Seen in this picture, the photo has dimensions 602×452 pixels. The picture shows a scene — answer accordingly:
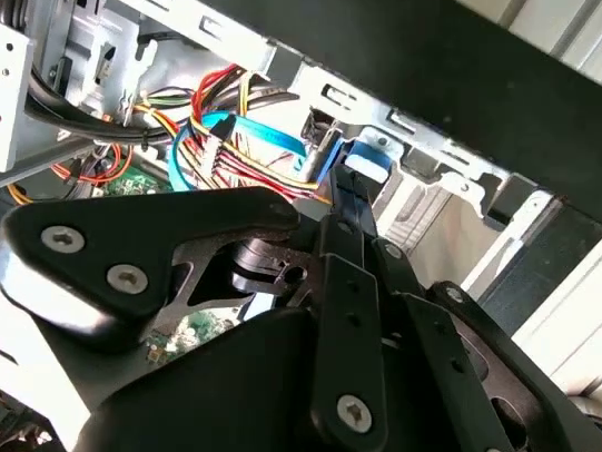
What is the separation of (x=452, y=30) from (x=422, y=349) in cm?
9.7

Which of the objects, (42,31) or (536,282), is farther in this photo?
(42,31)

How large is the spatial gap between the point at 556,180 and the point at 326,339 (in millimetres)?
109

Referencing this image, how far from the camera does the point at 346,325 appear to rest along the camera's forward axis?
0.273 ft

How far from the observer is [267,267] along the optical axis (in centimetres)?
11.7

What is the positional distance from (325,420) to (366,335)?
0.079ft

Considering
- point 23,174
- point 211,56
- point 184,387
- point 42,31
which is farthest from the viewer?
point 211,56

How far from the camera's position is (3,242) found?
0.070 meters

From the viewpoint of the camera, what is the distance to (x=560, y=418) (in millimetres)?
91

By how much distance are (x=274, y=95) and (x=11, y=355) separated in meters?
0.200

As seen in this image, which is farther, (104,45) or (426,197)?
(426,197)

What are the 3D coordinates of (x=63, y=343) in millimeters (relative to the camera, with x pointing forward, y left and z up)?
(71, 38, -19)

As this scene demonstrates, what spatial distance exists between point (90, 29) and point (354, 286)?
305mm

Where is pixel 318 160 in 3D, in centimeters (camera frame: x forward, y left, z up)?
(18.2, -0.8, 2.7)

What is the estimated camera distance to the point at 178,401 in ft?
0.207

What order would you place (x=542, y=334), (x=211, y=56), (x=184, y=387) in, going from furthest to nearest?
(x=542, y=334) → (x=211, y=56) → (x=184, y=387)

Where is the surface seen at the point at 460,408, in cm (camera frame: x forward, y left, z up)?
(7.4, -2.7, -3.1)

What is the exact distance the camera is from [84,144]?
307 mm

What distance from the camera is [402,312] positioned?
3.94 inches

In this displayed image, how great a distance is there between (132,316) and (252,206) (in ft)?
0.147

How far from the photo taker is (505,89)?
13.4 centimetres

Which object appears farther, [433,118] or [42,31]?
[42,31]

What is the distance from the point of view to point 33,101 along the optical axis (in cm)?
22.9
